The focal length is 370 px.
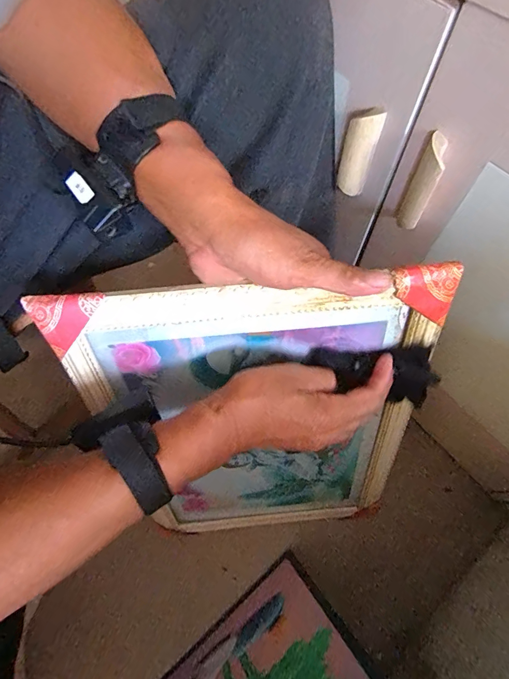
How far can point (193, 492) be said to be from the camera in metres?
0.549

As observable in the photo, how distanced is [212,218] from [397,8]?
211mm

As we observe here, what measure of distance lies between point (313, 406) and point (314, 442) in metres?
0.034

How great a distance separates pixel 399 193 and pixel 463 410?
316mm

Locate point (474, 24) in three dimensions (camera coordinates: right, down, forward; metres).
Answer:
(0.143, -0.206, 0.243)

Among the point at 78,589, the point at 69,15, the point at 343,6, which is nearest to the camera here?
the point at 69,15

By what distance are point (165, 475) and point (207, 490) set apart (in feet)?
0.962

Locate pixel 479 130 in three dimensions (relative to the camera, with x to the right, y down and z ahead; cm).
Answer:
(16.9, -15.7, 28.0)

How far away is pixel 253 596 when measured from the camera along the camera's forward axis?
22.48 inches

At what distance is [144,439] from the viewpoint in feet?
0.901

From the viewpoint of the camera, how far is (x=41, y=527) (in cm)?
23.2

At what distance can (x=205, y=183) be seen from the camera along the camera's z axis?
0.255 metres

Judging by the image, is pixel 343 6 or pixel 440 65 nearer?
pixel 440 65

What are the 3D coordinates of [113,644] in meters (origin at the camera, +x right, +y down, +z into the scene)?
(-0.189, 0.407, 0.498)

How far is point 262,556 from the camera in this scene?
0.619 meters

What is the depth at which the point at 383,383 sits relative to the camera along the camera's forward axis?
0.327m

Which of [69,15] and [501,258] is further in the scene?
[501,258]

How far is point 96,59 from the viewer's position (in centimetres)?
25.4

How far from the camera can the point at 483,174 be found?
0.296 metres

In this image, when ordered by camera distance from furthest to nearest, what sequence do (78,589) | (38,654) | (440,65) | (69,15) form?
(78,589) > (38,654) > (440,65) > (69,15)

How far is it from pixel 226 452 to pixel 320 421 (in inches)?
3.23

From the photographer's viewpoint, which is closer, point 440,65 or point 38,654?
point 440,65

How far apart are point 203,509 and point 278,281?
1.510 ft
